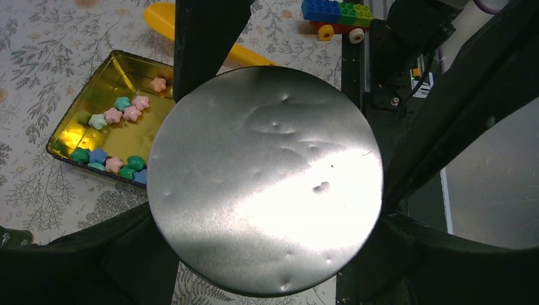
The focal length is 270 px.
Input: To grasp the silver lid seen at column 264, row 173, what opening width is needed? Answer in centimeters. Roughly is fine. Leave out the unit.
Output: 8
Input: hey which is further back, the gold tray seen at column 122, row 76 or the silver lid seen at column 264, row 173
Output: gold tray
